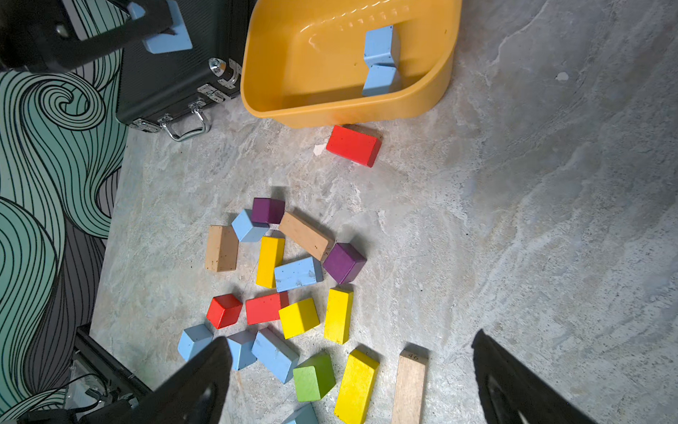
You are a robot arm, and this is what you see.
Work out how far the grey marbled tabletop at [519, 221] is from the camera's viewpoint. Use cm. Format: JSON
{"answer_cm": 20.7}
how far away is the surface at [567, 297] from the camera in this shot
Use cm. Format: JSON
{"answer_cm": 18.7}
Estimate depth: the surface at [178, 373]. Use cm. Format: JSON
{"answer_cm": 7.7}
